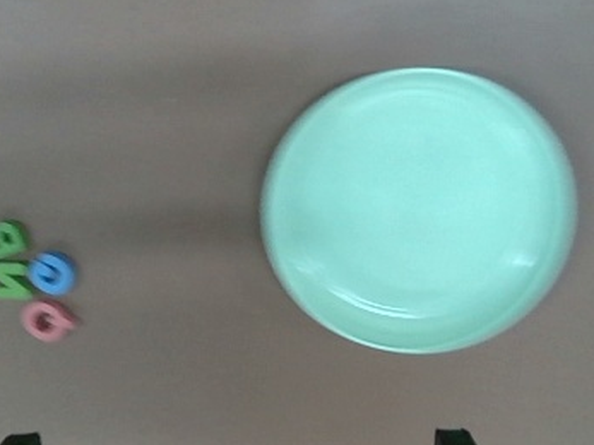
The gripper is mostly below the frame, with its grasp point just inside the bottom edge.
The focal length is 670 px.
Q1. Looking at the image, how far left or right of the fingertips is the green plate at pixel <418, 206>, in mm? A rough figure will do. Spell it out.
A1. right by one hundred seven millimetres

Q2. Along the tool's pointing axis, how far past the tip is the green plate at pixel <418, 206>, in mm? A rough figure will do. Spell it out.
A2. two hundred ninety-six millimetres

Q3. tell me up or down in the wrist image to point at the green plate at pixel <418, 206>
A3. up

